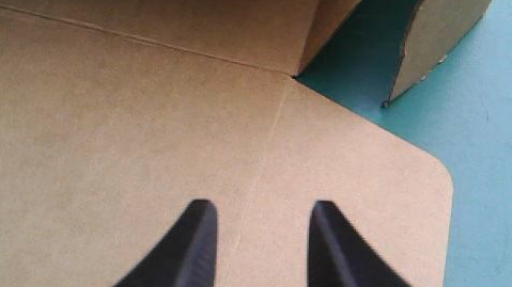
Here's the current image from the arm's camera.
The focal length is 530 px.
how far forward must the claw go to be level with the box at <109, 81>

7.4 inches

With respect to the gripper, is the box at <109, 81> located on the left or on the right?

left

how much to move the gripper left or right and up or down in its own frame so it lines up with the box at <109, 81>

3.4 inches left; 1.0 inches down

